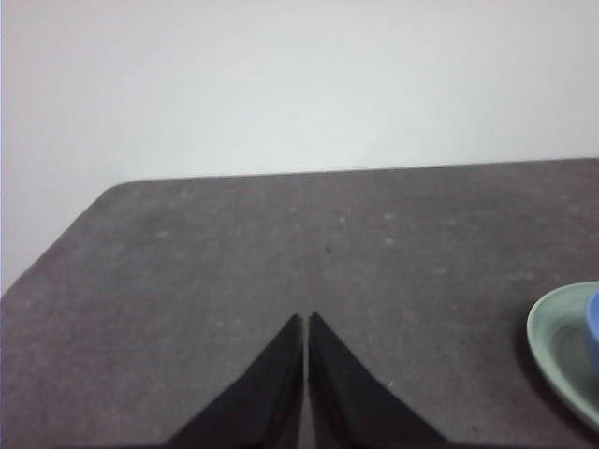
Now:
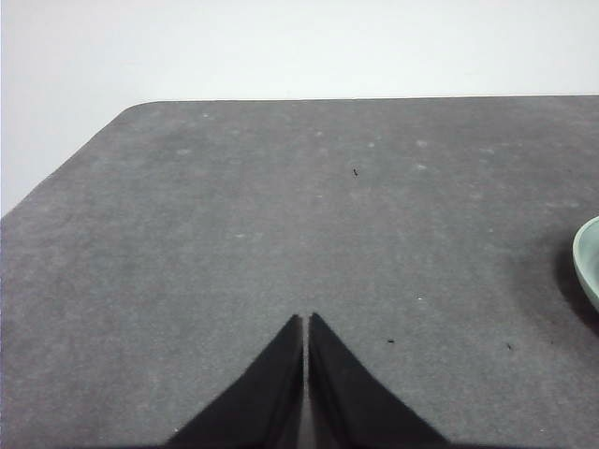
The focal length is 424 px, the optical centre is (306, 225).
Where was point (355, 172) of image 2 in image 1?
[327, 250]
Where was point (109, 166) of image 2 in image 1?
[89, 254]
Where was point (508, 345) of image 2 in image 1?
[474, 428]
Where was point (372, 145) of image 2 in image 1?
[342, 220]
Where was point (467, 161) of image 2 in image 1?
[431, 234]
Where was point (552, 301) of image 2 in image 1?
[513, 379]
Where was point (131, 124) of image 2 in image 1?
[111, 206]
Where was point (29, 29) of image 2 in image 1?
[12, 119]
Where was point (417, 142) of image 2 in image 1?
[385, 215]
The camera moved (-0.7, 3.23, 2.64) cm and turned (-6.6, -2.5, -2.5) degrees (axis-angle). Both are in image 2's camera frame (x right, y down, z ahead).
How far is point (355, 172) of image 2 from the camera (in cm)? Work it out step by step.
Match in image 1: (327, 250)
Lens distortion: small
With the camera's turn undone = (327, 250) rotated by (6.6, 2.5, 2.5) degrees = (346, 202)
Disparity in y = 202 - 172 = 30 px
Pixels from centre = 202 - 225 = -23 px
Depth = (focal length * move down - pixels from centre * move ahead) / disparity = (424 * 3.23 - (-23) * 2.64) / 30 = (1369.52 - (-60.72)) / 30 = 1430.24 / 30 = 47.7 cm
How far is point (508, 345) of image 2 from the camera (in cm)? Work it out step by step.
Match in image 1: (474, 428)
Lens distortion: small
With the camera's turn undone = (474, 428) rotated by (6.6, 2.5, 2.5) degrees = (479, 381)
Disparity in y = 381 - 345 = 36 px
Pixels from centre = 381 - 225 = 156 px
Depth = (focal length * move down - pixels from centre * move ahead) / disparity = (424 * 3.23 - 156 * 2.64) / 36 = (1369.52 - 411.84) / 36 = 957.68 / 36 = 26.6 cm
